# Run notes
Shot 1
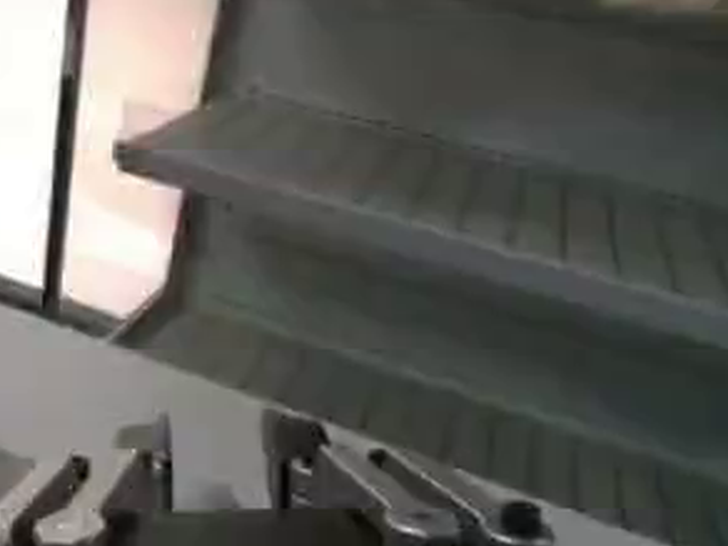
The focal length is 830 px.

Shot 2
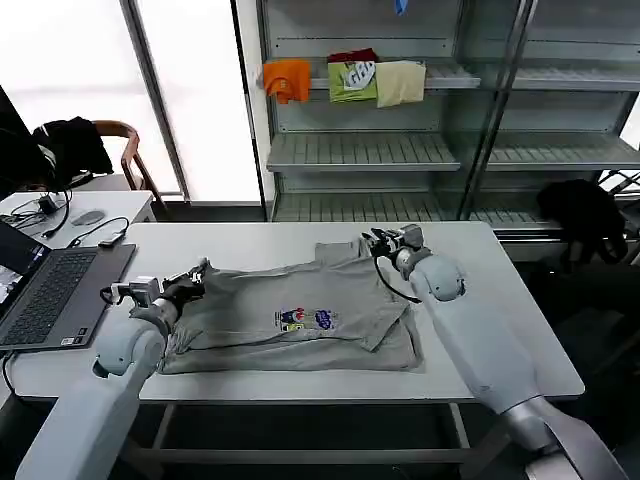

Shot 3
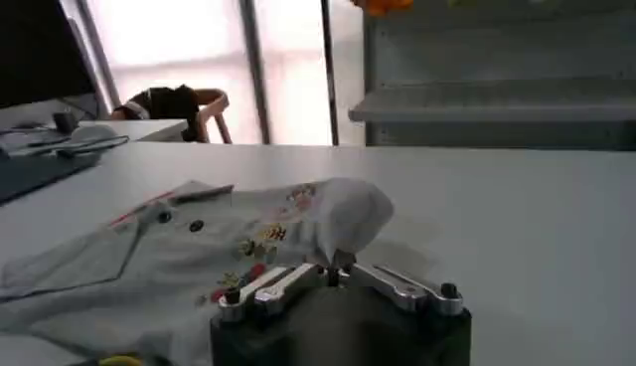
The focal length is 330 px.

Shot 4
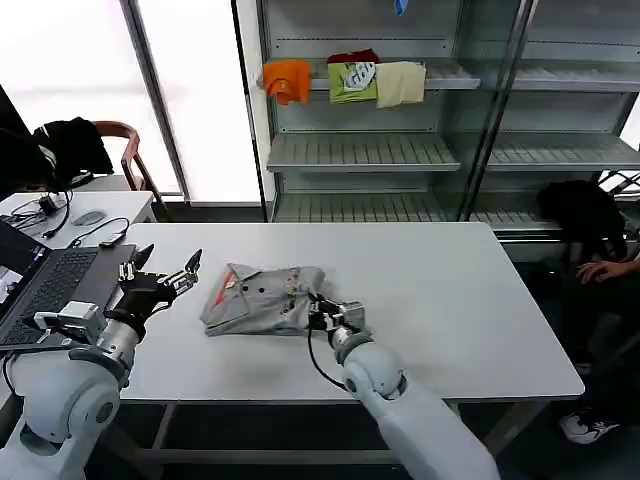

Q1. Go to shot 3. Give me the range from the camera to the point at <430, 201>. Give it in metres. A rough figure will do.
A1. 0.4 metres

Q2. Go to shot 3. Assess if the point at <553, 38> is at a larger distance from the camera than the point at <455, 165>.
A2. yep

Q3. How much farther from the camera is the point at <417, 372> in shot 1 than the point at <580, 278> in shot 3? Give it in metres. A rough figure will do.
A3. 1.1 metres

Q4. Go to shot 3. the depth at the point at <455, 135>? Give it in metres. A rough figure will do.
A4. 1.3 metres

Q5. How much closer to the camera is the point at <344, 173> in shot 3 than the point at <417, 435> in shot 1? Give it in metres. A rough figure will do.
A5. 0.8 metres

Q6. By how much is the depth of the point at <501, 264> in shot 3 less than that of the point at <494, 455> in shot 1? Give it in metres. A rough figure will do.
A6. 1.0 metres

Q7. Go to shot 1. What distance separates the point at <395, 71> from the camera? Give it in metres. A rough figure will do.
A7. 1.3 metres

